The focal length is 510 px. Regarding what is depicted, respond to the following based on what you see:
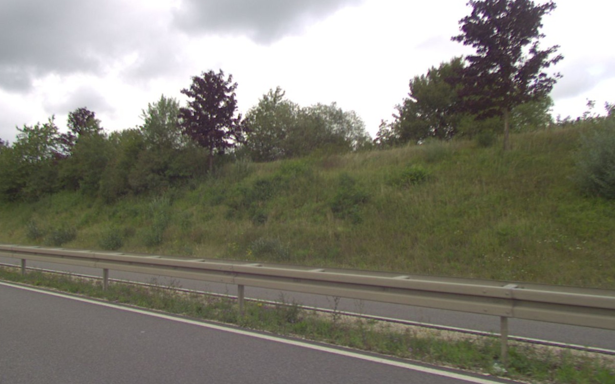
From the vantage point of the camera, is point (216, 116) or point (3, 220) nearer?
point (216, 116)

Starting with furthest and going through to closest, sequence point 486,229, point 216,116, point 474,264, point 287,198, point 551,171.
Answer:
1. point 216,116
2. point 287,198
3. point 551,171
4. point 486,229
5. point 474,264

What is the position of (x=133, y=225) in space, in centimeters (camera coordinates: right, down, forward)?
(-1199, 223, 3383)

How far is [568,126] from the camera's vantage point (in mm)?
30233

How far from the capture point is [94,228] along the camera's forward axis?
1420 inches

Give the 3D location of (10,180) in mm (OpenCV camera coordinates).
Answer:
(-30818, -1237, 49875)

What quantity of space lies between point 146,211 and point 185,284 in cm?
2365

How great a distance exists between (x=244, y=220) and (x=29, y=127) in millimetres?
38319

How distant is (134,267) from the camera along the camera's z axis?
9.16 meters

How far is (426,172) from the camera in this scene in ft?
84.1

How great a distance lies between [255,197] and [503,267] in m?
15.8

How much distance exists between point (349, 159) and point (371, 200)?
7330mm

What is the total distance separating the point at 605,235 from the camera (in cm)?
1793

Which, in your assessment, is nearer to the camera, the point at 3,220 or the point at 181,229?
the point at 181,229

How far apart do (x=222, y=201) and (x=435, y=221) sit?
14920mm

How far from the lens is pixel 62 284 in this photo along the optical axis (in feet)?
37.2

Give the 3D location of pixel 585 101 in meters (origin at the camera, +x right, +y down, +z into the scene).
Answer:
(15.20, -4.81, 29.84)

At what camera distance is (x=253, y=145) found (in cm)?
4274

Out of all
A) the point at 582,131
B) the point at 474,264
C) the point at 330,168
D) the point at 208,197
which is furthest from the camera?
the point at 208,197

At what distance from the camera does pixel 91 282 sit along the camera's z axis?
11.5 metres

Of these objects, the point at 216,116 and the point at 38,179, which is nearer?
the point at 216,116

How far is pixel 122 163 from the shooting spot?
1671 inches

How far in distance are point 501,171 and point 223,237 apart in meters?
14.2
